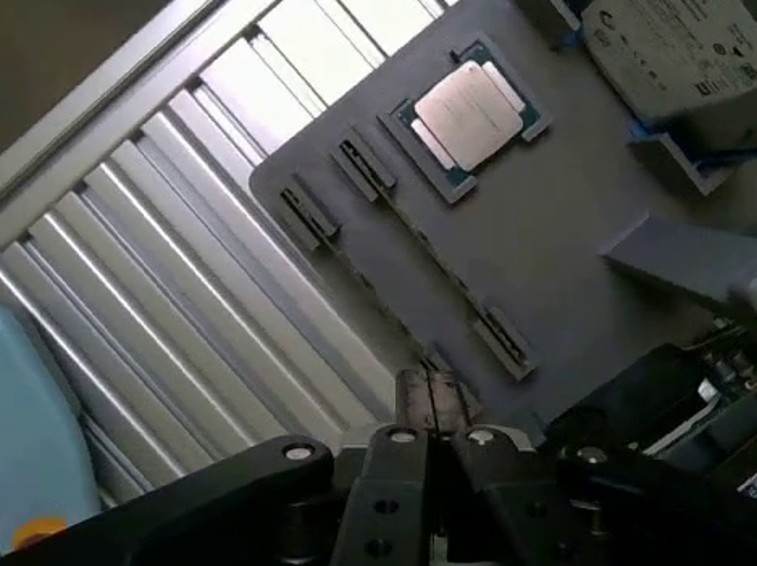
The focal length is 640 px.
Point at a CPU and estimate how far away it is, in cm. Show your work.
Position in the image: (472, 118)
Endpoints: (439, 81), (496, 151)
Span in pixels = sqrt((496 - 439)**2 + (151 - 81)**2) = 90 px
Actual span ~ 4.3 cm
Distance from the camera = focal length * actual span / span in pixels = 640 * 4.3 / 90 = 30.6 cm
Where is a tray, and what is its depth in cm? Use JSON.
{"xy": [570, 234], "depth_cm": 31.9}
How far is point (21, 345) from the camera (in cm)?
30.4
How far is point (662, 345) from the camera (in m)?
0.294
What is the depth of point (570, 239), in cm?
31.9
